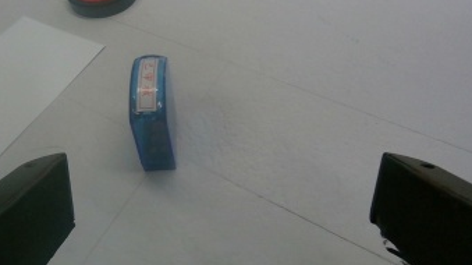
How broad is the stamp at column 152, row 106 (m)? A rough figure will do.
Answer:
0.02 m
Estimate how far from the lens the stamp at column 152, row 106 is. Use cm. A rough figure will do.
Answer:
15 cm
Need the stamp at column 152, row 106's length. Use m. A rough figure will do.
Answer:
0.07 m
